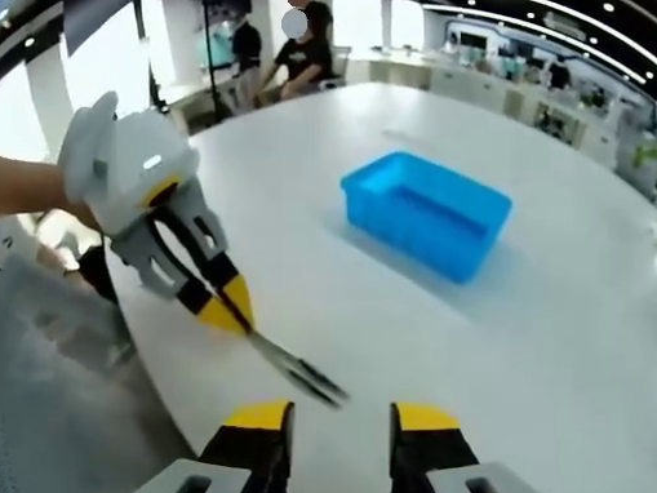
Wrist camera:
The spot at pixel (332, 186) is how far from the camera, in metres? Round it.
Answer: 0.39 m.
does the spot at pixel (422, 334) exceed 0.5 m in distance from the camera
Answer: Nope.
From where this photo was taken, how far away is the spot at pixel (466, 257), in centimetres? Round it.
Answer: 23 cm.
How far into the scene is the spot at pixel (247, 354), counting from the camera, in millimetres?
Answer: 210 mm.
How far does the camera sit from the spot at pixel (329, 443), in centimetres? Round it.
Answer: 15 cm.
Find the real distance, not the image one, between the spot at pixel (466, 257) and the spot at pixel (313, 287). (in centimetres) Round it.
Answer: 15 cm.
